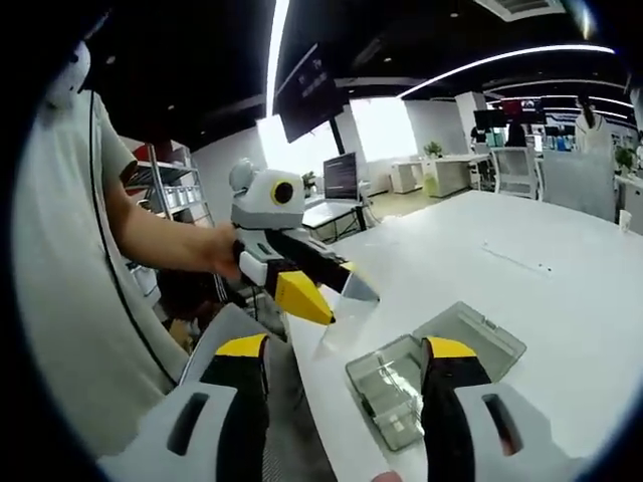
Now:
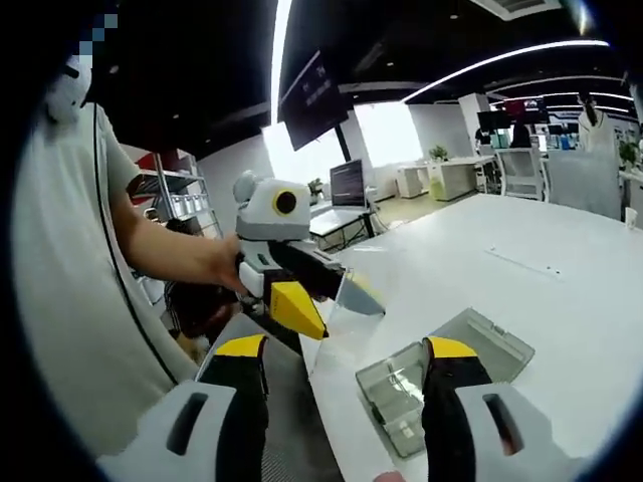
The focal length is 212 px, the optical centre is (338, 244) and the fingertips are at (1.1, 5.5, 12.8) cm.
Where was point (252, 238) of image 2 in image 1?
[249, 227]
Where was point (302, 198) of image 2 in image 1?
[299, 188]
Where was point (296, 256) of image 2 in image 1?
[293, 245]
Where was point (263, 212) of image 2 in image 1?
[261, 201]
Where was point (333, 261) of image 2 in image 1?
[328, 250]
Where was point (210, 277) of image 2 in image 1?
[203, 265]
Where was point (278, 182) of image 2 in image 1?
[276, 172]
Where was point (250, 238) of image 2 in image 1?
[247, 227]
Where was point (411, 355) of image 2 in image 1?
[401, 348]
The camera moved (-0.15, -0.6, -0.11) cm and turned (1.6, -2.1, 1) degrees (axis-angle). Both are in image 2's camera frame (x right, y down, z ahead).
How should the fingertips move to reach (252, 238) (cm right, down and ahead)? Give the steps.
Match in image 1: (249, 227)
Lens distortion: small
Corrected for the turn = (249, 227) rotated by (-1.6, 2.1, -1) degrees = (258, 235)
Shift in x = 258 − 252 = 6 px, too small to triangulate
Estimated depth ≈ 20.1 cm
Right of the camera ≈ -8.7 cm
Down from the camera ≈ -0.6 cm
From the fingertips = (right, down, depth) − fingertips = (-8.7, -0.6, 20.1) − (1.1, 5.5, 12.8) = (-9.8, -6.1, 7.3) cm
Between the fingers? no
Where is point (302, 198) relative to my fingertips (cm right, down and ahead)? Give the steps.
Match in image 1: (299, 188)
Lens distortion: small
Corrected for the turn = (299, 188) rotated by (-1.6, 2.1, -1) degrees = (306, 195)
Shift in x = 306 − 302 = 4 px, too small to triangulate
Estimated depth ≈ 21.6 cm
Right of the camera ≈ -3.8 cm
Down from the camera ≈ -4.9 cm
From the fingertips = (right, down, depth) − fingertips = (-3.8, -4.9, 21.6) − (1.1, 5.5, 12.8) = (-4.9, -10.4, 8.8) cm
Between the fingers? no
